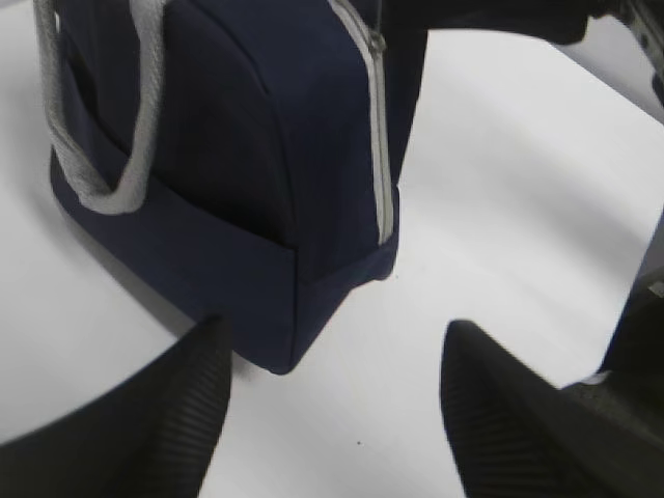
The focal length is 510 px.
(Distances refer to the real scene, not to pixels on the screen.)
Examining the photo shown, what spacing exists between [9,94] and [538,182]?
0.462m

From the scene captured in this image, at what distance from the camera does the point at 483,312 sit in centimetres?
40.3

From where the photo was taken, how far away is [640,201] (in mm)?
517

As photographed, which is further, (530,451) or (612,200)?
(612,200)

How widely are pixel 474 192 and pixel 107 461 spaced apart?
439 mm

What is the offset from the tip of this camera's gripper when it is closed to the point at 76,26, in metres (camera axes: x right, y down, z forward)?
(-0.120, -0.127, 0.117)

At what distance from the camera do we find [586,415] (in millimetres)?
79

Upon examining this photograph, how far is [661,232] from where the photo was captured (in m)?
0.522

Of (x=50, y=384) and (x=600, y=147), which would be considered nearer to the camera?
(x=50, y=384)

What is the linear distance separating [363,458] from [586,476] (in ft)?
0.948

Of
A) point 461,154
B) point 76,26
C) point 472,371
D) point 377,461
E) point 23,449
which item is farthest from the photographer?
point 461,154

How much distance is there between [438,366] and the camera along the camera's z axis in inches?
14.57

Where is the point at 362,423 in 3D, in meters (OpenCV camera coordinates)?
(0.020, 0.126, 0.336)

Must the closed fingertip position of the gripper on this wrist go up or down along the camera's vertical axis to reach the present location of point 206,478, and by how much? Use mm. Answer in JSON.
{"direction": "down", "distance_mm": 111}

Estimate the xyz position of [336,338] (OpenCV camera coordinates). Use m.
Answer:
(0.003, 0.076, 0.362)

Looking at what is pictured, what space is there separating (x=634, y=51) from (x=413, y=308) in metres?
0.448

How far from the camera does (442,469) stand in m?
0.335

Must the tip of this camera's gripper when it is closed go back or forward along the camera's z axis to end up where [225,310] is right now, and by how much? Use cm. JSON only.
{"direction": "forward", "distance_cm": 16.2}

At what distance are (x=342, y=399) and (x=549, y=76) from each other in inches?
17.74

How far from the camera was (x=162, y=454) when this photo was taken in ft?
0.243

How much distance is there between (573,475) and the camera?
62 millimetres

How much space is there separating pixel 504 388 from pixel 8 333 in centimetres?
32.1

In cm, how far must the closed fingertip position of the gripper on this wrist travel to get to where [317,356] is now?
23.8

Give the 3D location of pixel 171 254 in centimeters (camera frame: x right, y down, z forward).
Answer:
(-8.8, 1.2, 28.0)

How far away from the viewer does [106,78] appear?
23.9cm

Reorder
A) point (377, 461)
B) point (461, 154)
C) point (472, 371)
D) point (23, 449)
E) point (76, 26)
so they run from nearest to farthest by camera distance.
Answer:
point (23, 449), point (472, 371), point (76, 26), point (377, 461), point (461, 154)
